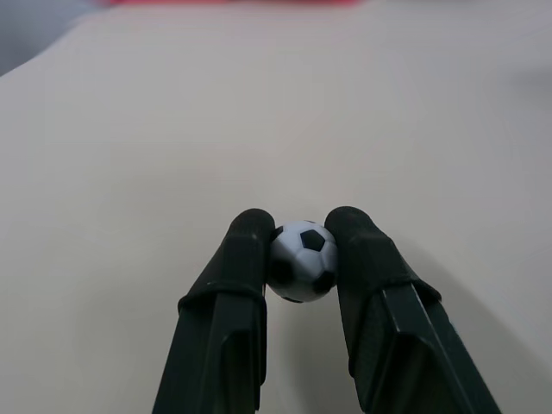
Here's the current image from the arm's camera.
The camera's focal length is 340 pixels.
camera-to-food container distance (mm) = Can't see any food container
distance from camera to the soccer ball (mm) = 80
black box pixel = Not in view
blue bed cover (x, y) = Not in this picture
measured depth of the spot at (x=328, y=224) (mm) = 89
